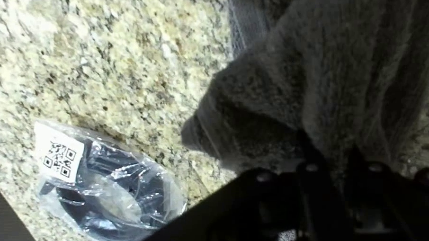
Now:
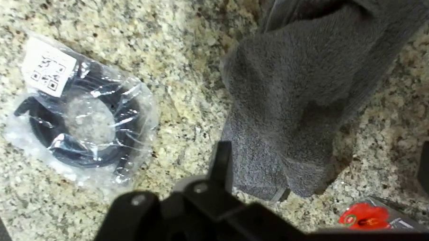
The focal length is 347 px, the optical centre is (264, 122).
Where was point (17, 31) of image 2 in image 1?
[32, 107]
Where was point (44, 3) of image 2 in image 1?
[49, 77]
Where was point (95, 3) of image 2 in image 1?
[98, 74]
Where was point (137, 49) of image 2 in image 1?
[151, 122]
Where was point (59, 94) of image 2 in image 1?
[73, 180]
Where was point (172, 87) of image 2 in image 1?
[196, 162]
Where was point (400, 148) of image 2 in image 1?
out of view
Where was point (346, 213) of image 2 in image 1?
out of view
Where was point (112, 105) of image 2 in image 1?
[130, 188]
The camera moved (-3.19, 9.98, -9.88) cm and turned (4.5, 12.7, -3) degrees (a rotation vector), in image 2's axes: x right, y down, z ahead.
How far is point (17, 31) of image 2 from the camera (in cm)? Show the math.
In image 1: (32, 107)
Lens distortion: small
Corrected for the turn = (32, 107) rotated by (-4.5, -12.7, 3) degrees = (-100, 117)
Shift in x = -100 - 17 = -117 px
Pixels from centre = -100 - 264 = -364 px
Depth = (focal length × move right - pixels from centre × move ahead) / shift = (347 × (-3.19) - (-364) × (-9.88)) / (-117) = (-1106.93 - 3596.32) / (-117) = -4703.25 / (-117) = 40.2 cm
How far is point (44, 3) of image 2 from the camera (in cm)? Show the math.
In image 1: (49, 77)
Lens distortion: small
Corrected for the turn = (49, 77) rotated by (-4.5, -12.7, 3) degrees = (-71, 83)
Shift in x = -71 - 44 = -115 px
Pixels from centre = -71 - 264 = -335 px
Depth = (focal length × move right - pixels from centre × move ahead) / shift = (347 × (-3.19) - (-335) × (-9.88)) / (-115) = (-1106.93 - 3309.8) / (-115) = -4416.73 / (-115) = 38.4 cm
